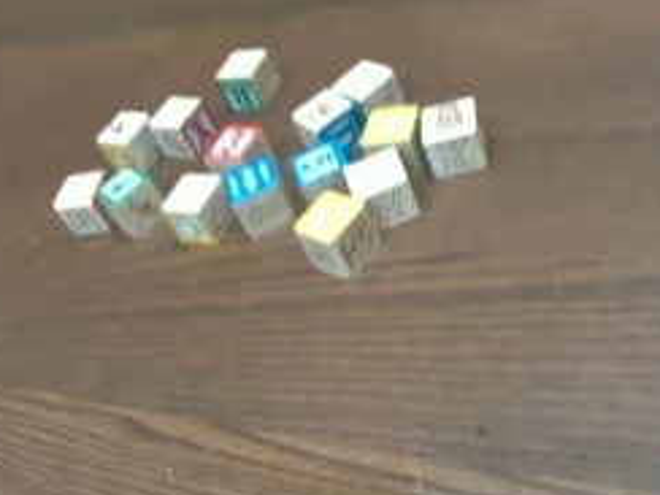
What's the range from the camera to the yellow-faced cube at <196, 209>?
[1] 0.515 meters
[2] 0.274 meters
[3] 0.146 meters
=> 1
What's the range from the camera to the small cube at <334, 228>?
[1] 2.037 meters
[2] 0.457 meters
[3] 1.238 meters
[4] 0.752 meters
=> 2
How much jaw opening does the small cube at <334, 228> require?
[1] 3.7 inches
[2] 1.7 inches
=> 2
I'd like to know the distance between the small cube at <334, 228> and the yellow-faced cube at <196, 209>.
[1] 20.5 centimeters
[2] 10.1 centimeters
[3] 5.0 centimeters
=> 2
